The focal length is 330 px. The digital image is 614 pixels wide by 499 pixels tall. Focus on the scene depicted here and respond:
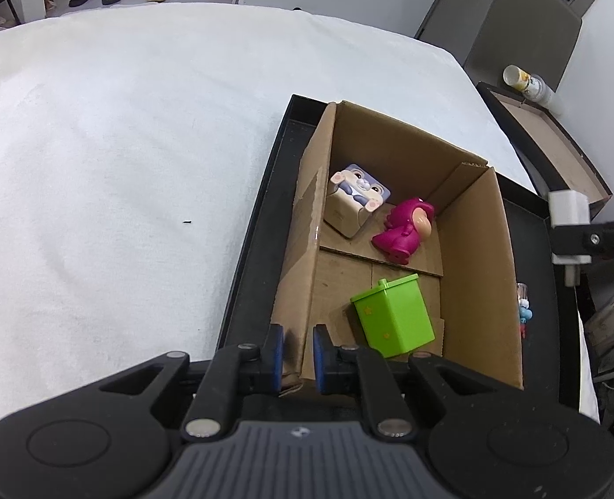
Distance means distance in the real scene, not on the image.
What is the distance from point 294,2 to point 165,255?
5.094 ft

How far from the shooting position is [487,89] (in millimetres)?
557

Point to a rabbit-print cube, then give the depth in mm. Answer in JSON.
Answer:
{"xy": [353, 200], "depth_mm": 250}

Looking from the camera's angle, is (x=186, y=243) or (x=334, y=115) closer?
(x=334, y=115)

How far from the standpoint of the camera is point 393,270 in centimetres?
28.1

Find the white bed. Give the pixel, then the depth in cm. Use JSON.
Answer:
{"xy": [105, 158], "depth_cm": 26.4}

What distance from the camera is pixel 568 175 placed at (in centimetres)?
57.7

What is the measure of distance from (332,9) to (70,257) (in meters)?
1.62

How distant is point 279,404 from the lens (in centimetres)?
21.4

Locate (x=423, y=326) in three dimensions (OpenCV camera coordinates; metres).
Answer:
(0.079, 0.052, 0.207)

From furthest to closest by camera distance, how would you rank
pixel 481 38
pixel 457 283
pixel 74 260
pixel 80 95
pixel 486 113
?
pixel 481 38, pixel 486 113, pixel 80 95, pixel 457 283, pixel 74 260

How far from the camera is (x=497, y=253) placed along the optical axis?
223mm

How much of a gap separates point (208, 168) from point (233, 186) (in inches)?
1.22

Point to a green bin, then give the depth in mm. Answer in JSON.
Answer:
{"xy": [393, 314], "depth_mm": 206}

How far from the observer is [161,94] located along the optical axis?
322 millimetres

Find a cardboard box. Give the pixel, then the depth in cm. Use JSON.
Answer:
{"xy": [474, 268], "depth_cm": 24.4}

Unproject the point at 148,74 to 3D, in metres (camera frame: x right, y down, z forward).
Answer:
(-0.198, -0.222, 0.335)

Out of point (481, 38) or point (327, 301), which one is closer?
point (327, 301)

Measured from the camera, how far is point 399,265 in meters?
0.28

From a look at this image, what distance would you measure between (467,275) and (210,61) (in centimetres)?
39.6

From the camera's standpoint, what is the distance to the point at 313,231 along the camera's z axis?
17.5 centimetres

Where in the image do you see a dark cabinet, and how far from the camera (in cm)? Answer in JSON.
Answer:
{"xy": [505, 17], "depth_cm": 55.5}

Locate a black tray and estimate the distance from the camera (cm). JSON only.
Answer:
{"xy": [254, 233], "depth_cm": 26.7}
